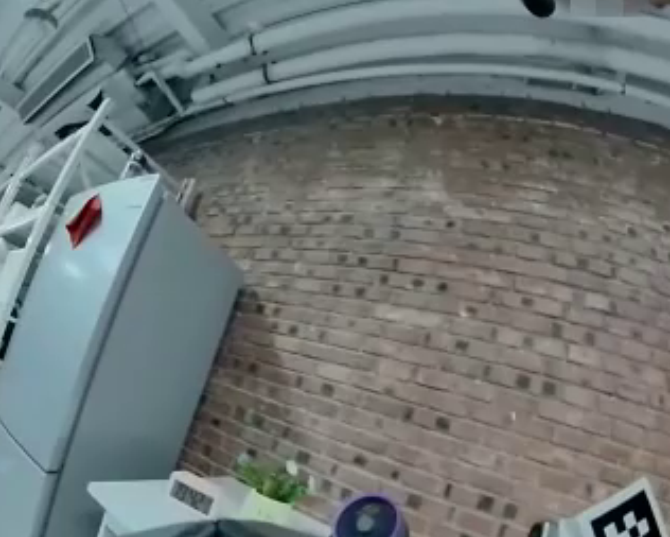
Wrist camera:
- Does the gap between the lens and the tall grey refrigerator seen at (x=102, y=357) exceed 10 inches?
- yes
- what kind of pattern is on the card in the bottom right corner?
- it has a black and white blocky pattern, like a printed marker.
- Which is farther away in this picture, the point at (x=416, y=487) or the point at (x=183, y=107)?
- The farther one is the point at (x=183, y=107).
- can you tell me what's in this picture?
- it's a tilted wide-angle view of a brick wall with a grey fridge on the left, white pipes overhead, and a small plant and a few other items along the bottom.
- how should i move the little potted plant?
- hold it by the pot, keep it upright
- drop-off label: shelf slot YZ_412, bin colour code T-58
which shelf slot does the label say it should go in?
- slot YZ_412
